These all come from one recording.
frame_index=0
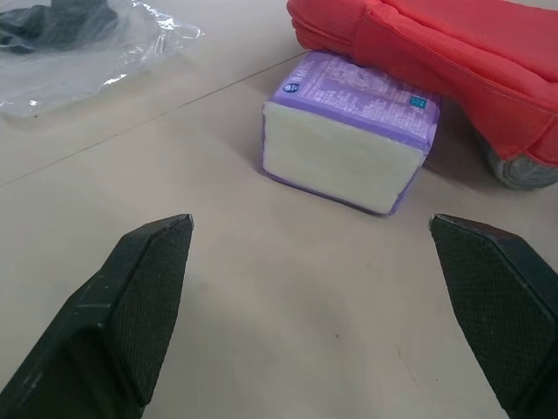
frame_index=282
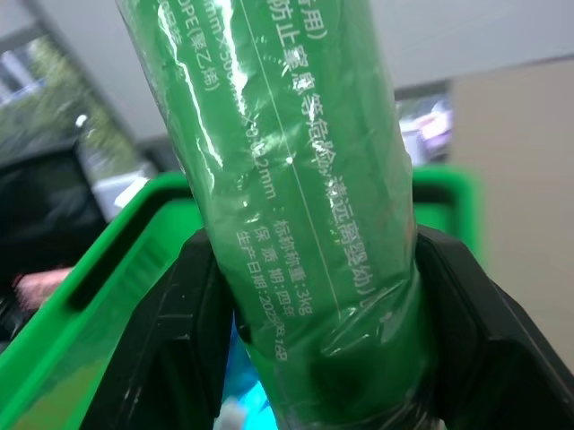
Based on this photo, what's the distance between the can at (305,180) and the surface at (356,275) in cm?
1.9
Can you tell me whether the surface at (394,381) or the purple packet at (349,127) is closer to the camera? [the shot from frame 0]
surface at (394,381)
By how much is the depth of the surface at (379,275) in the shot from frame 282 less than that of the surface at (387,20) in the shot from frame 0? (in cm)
11.8
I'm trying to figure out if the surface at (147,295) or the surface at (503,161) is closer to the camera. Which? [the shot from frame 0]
surface at (147,295)
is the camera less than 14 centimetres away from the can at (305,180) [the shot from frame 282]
Yes.
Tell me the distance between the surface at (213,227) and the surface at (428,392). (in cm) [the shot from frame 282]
5.3
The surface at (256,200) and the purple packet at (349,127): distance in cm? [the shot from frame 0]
6.8
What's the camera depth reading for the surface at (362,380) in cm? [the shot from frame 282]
6.4
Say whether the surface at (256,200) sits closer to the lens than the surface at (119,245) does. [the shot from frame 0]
No.
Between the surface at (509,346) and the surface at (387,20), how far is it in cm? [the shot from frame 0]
17.2
